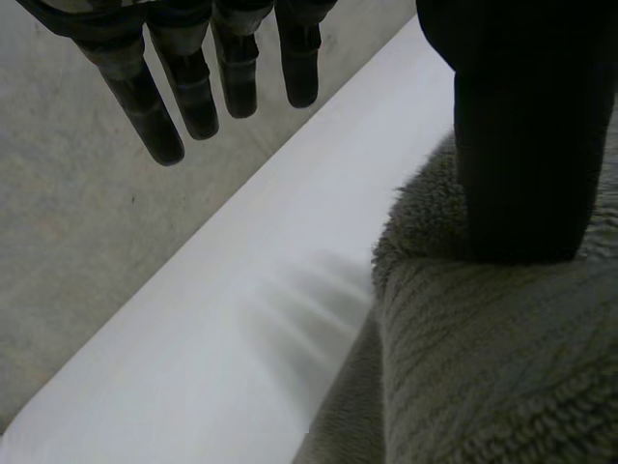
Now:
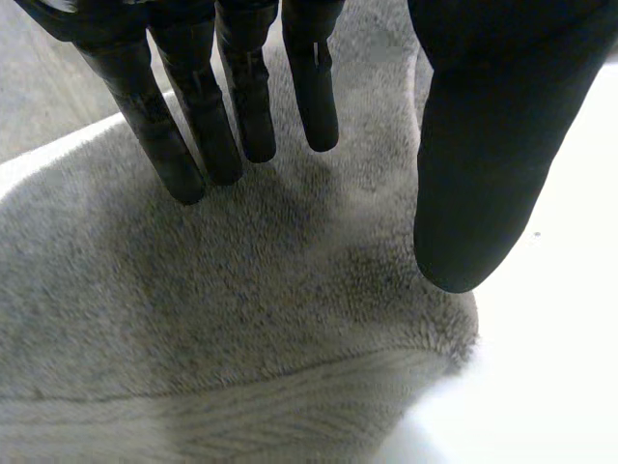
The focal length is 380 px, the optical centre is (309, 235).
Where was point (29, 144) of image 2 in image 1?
[231, 189]
